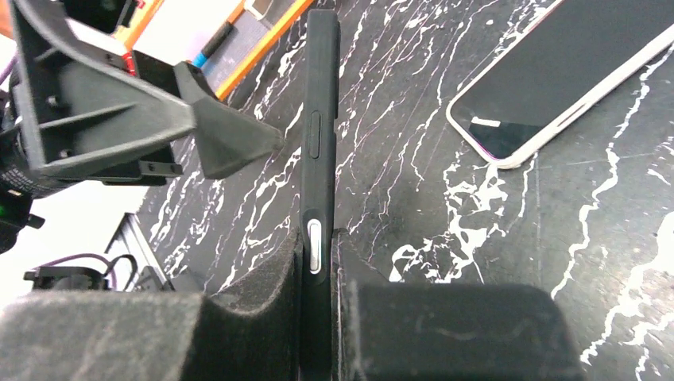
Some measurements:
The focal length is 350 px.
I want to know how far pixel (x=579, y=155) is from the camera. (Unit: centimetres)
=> Around 21.2 cm.
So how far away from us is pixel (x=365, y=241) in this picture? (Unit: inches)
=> Estimated at 11.6 in.
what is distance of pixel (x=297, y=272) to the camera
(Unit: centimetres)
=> Roughly 9.1 cm.
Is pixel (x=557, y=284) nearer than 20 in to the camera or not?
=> Yes.
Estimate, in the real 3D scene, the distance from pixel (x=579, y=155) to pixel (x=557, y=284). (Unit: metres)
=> Roughly 0.081 m.
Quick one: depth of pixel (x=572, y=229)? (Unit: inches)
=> Close to 7.9 in.
